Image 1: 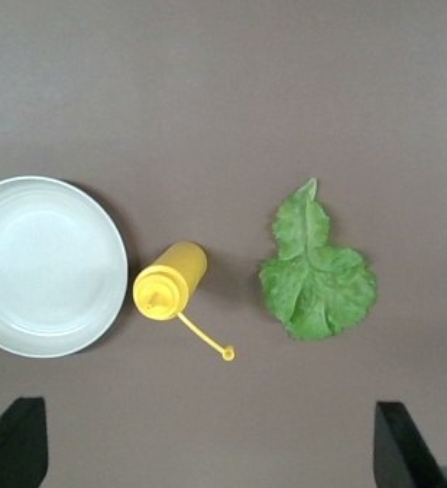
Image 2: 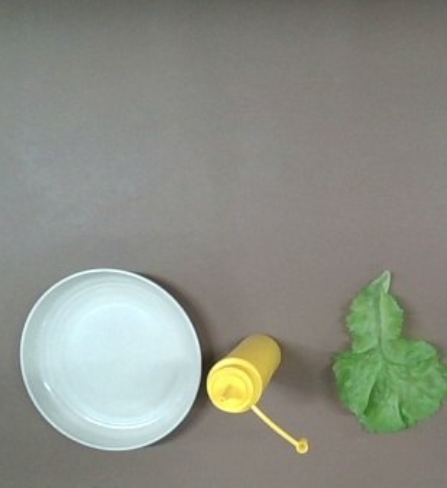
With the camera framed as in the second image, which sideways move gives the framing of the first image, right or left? right
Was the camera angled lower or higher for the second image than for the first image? higher
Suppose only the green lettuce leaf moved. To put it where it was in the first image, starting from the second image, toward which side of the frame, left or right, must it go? left
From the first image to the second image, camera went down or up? up
